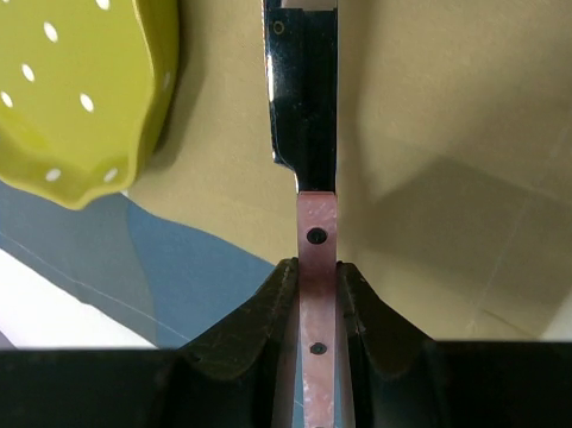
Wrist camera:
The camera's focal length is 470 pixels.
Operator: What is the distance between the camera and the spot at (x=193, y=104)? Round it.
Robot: About 16 cm from the camera.
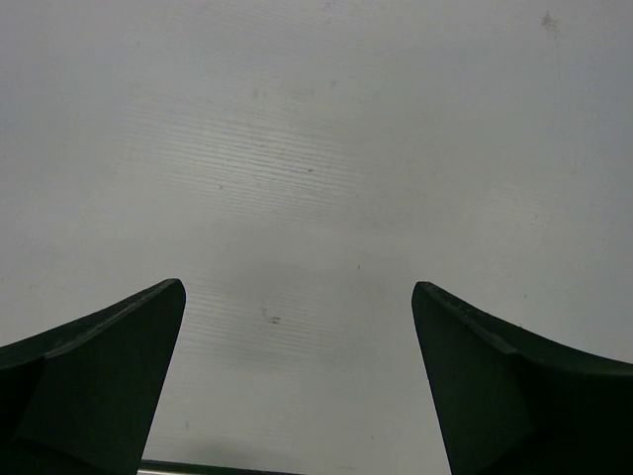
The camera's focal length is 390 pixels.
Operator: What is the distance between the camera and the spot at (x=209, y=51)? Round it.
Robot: About 30 cm from the camera.
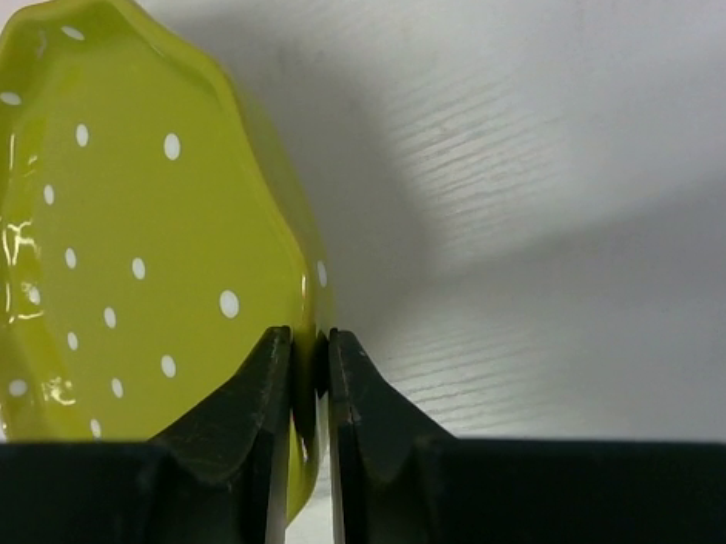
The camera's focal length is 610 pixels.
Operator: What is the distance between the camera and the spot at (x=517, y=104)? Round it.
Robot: About 19 cm from the camera.
